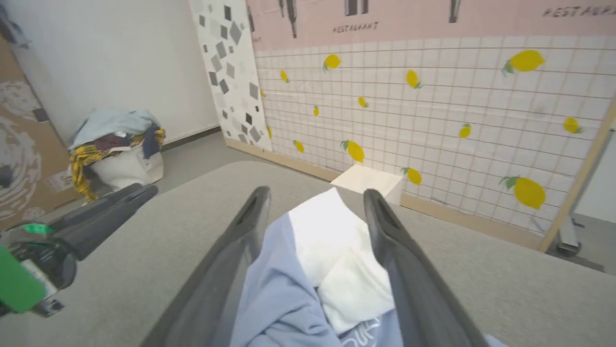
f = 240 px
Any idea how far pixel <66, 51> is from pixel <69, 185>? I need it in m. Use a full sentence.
Going straight from pixel <66, 51> to pixel <69, 185> covers 0.77 m.

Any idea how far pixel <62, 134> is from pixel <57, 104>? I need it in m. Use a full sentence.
Going straight from pixel <62, 134> to pixel <57, 104> covers 0.17 m.

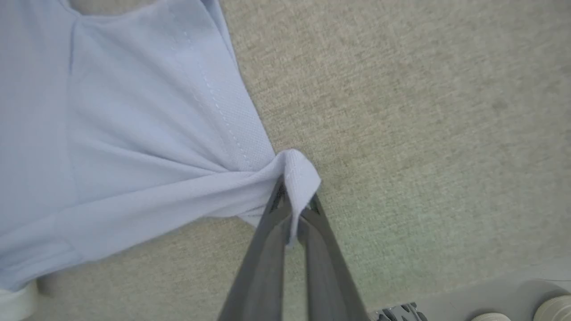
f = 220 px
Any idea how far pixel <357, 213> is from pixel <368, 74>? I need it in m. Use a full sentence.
Going straight from pixel <357, 213> to pixel <368, 74> covers 0.07 m.

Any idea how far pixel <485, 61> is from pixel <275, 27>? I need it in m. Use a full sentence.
Going straight from pixel <485, 61> to pixel <275, 27> covers 0.10 m.

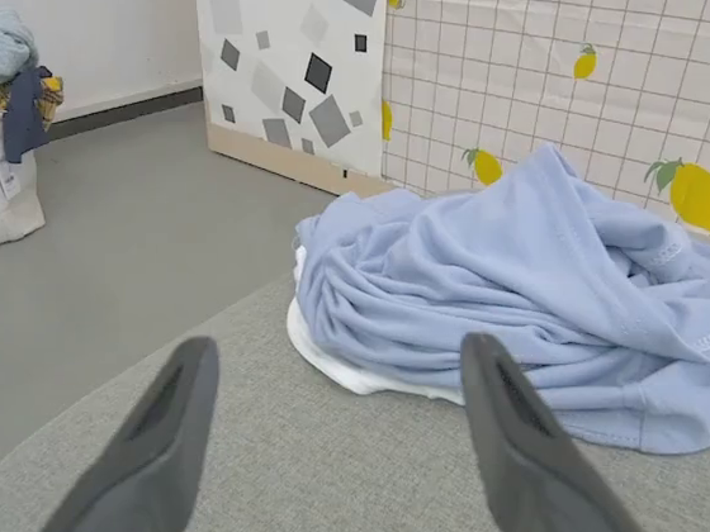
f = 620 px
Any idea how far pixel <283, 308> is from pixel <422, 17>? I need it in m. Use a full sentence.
Going straight from pixel <283, 308> to pixel <422, 17> covers 0.87 m.

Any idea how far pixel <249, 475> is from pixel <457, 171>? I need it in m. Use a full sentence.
Going straight from pixel <249, 475> to pixel <457, 171> covers 0.99 m.

